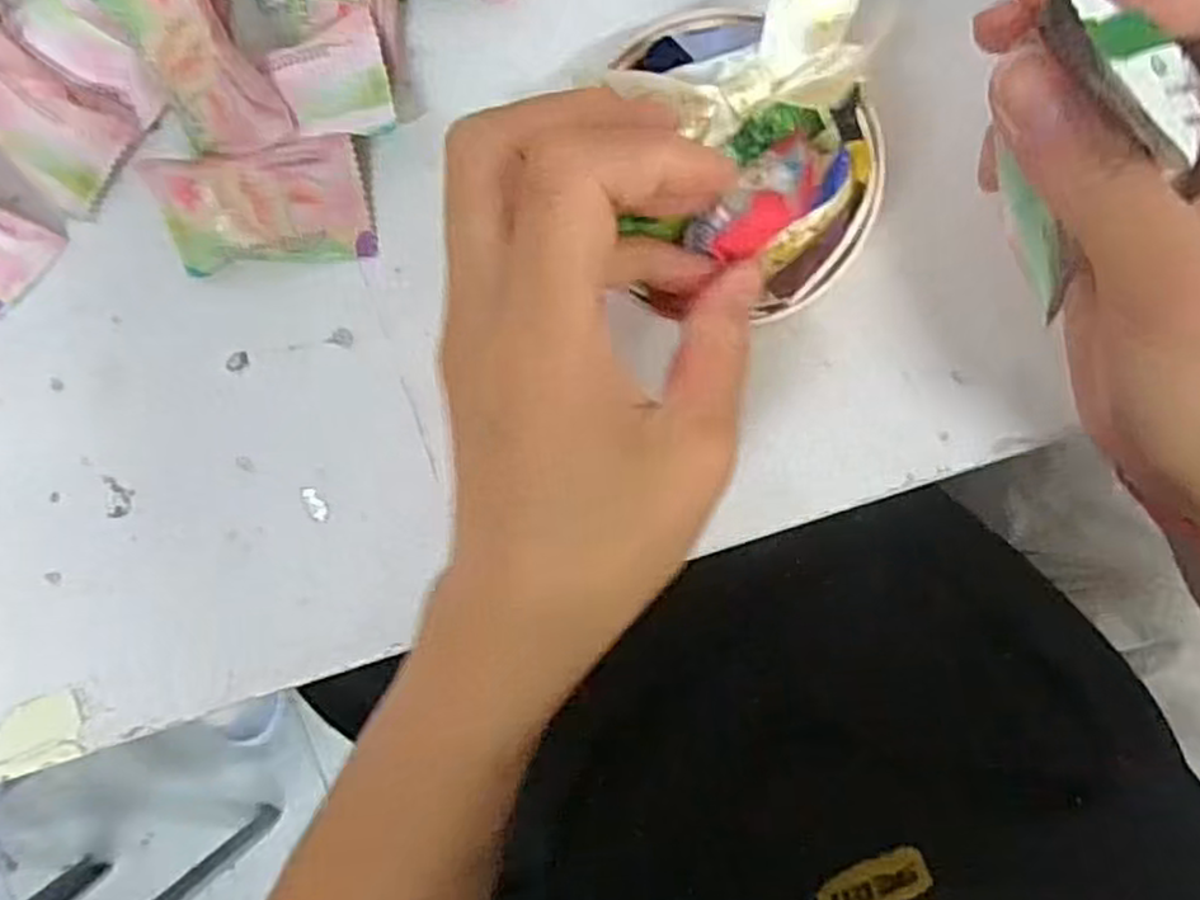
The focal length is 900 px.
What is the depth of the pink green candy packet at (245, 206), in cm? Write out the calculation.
Edges: (163, 220), (369, 191)
Actual span ≈ 6.5 cm
Span in pixels = √((369 − 163)² + (220 − 191)²) = 208 px
Distance from the camera = focal length × actual span ÷ span in pixels = 900 × 6.5 ÷ 208 = 28.1 cm
